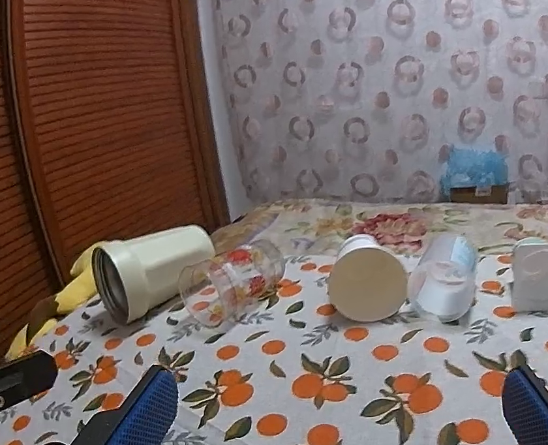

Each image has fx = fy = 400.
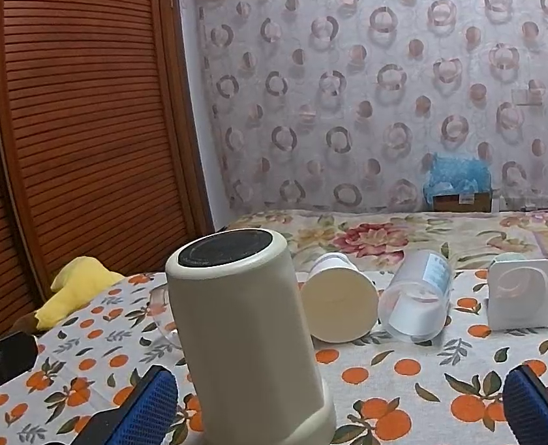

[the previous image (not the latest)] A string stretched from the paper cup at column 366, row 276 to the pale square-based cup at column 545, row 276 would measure six inches.
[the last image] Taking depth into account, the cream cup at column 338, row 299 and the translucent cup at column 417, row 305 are three inches apart.
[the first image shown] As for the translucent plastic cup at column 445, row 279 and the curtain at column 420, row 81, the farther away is the curtain.
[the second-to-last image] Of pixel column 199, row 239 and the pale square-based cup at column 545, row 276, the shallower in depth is the pale square-based cup at column 545, row 276.
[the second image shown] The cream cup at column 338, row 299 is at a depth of thirteen inches.
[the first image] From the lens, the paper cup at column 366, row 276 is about thirteen inches away.
